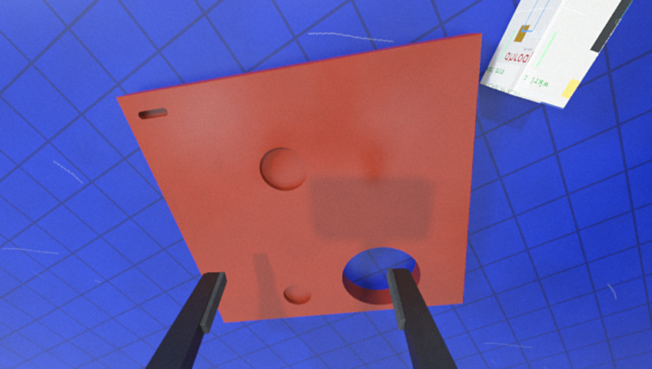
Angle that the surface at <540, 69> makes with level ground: 0°
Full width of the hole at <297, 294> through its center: 2.0 centimeters
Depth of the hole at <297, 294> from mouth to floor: 0.3 centimeters
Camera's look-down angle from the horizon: 63°
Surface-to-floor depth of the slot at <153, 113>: 0.5 centimeters
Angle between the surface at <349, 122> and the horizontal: 0°
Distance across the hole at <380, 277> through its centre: 5.2 centimeters
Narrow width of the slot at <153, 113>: 0.4 centimeters
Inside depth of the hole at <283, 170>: 0.4 centimeters
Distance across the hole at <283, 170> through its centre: 2.6 centimeters
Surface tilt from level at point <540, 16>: 90°
